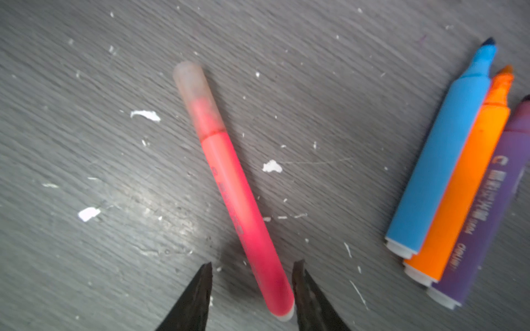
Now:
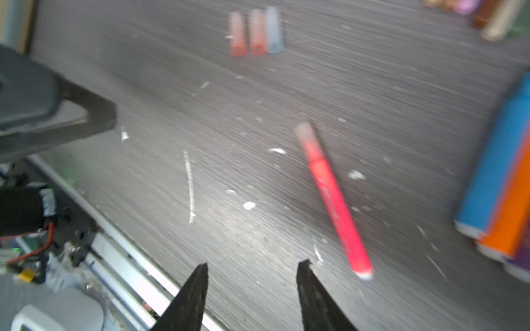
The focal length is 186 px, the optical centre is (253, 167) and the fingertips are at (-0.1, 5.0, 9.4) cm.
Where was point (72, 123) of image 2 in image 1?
out of view
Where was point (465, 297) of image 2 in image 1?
[386, 329]
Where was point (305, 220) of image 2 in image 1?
[189, 238]
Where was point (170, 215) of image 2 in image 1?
out of view
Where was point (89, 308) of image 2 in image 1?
out of view
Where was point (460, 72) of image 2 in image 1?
[411, 30]
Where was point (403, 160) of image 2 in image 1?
[334, 148]
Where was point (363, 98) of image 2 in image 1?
[290, 44]
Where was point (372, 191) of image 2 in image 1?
[293, 192]
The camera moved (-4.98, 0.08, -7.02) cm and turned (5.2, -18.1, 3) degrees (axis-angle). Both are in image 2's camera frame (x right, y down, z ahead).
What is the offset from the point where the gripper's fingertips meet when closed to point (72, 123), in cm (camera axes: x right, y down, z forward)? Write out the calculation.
In image 1: out of view, so can't triangulate
Depth ≈ 10.8 cm
Right of the camera ≈ -10.5 cm
Down from the camera ≈ -2.4 cm
From the fingertips = (right, down, depth) - fingertips = (-10.5, -2.4, 10.8) - (-0.1, 5.0, 9.4) = (-10.4, -7.4, 1.4) cm
Between the fingers? no
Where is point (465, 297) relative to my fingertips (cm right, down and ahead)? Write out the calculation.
In image 1: (386, 329)
Lens distortion: small
Without the rotation = (386, 329) rotated by (-5.2, 18.1, -3) degrees = (550, 428)
Parallax in y = 428 - 297 = 131 px
Pixels from centre = 428 - 167 = 261 px
Depth = (focal length · move down - pixels from centre · move ahead) / parallax = (186 · 0.08 - 261 · (-7.02)) / 131 = (14.88 - (-1832.22)) / 131 = 1847.1 / 131 = 14.1 cm
Right of the camera ≈ 16.2 cm
Down from the camera ≈ 9.3 cm
From the fingertips = (right, down, depth) - fingertips = (16.2, 9.3, 14.1) - (-0.1, 5.0, 9.4) = (16.3, 4.3, 4.7) cm
Between the fingers? no
